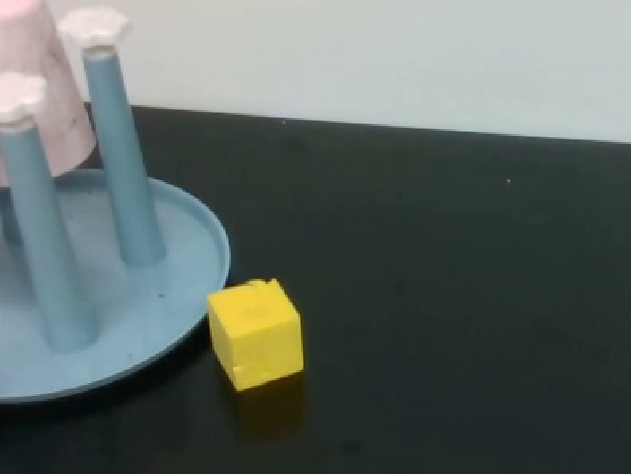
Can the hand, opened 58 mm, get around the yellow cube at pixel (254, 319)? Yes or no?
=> yes
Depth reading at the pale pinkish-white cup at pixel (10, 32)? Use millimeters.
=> About 402 mm from the camera.
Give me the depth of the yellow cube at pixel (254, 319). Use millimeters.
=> I'd estimate 440 mm.
